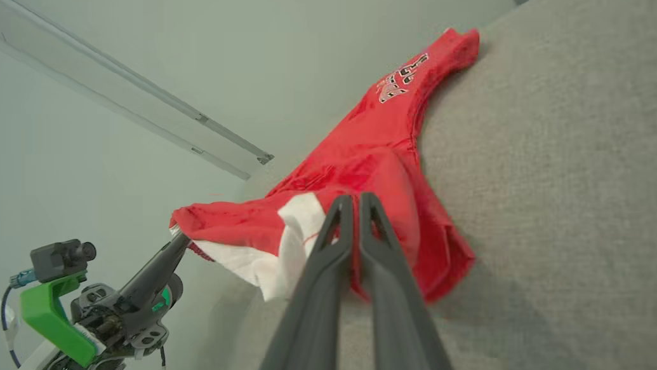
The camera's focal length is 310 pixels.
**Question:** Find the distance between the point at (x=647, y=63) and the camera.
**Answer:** About 139 millimeters

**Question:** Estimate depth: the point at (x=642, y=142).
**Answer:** About 124 millimeters

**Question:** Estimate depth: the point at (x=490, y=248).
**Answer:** About 159 millimeters

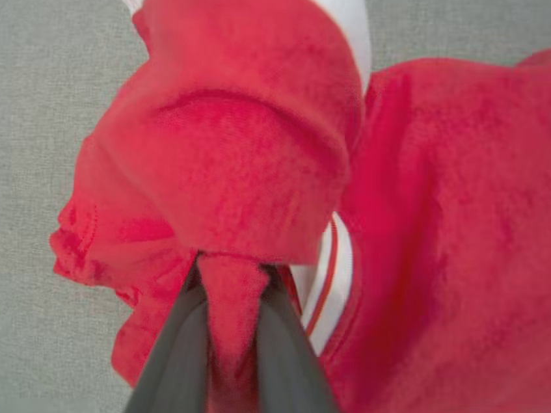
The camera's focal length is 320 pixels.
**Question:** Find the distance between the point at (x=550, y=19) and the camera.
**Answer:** About 159 millimeters

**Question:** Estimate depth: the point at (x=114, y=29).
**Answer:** About 182 millimeters

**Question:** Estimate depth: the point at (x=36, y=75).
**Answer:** About 184 millimeters

